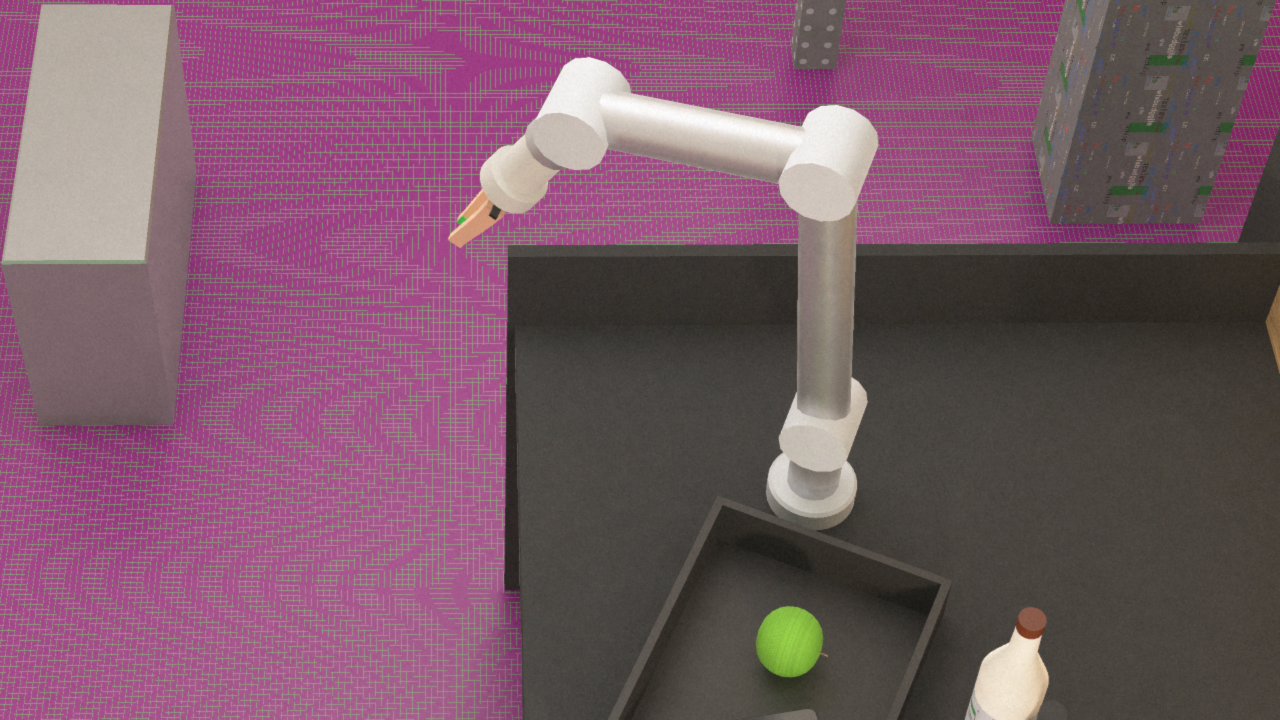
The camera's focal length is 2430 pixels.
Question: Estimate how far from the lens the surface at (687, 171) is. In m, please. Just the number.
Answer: 4.24

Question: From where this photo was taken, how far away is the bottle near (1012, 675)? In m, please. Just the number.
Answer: 2.63

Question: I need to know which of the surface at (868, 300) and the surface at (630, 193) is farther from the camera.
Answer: surface at (630, 193)

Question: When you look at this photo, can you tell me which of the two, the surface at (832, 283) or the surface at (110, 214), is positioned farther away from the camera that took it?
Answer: surface at (110, 214)

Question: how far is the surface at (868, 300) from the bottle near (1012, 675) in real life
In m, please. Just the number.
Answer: 0.70

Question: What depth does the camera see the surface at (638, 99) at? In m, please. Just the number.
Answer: 2.64

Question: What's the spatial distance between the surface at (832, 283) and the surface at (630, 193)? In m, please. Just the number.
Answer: 1.55

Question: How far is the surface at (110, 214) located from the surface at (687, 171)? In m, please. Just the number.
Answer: 1.09

